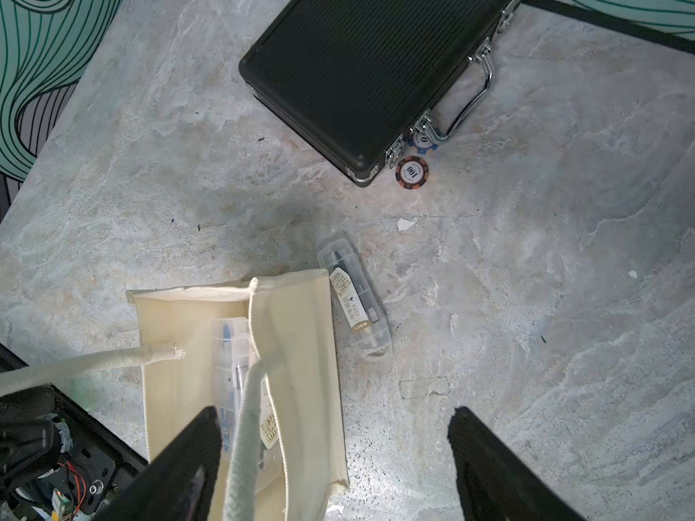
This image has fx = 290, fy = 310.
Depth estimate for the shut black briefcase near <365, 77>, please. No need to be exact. Close to 33cm.
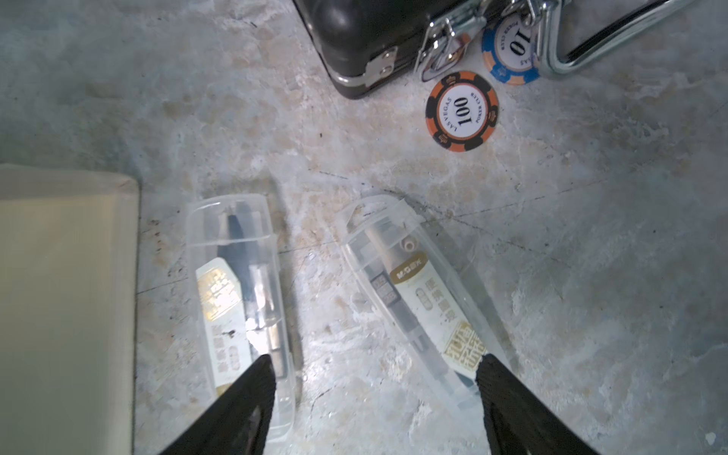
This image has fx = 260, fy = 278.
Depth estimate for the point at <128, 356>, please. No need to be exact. Close to 15cm.
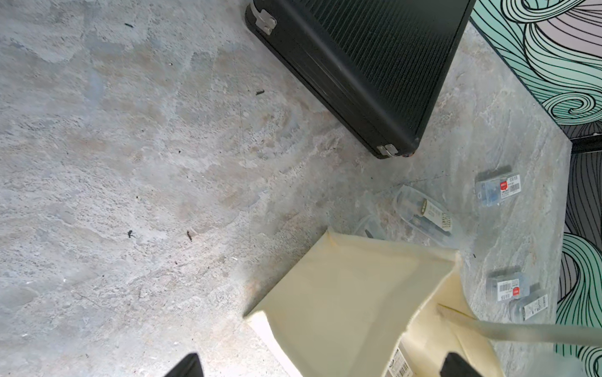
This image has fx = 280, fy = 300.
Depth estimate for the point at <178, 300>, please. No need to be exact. Close to 24cm.
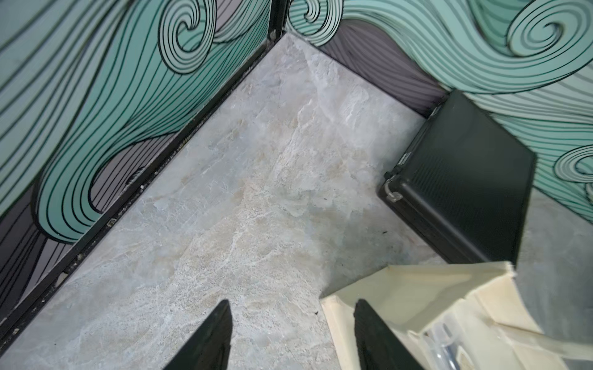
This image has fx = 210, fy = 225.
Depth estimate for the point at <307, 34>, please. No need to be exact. Close to 49cm.
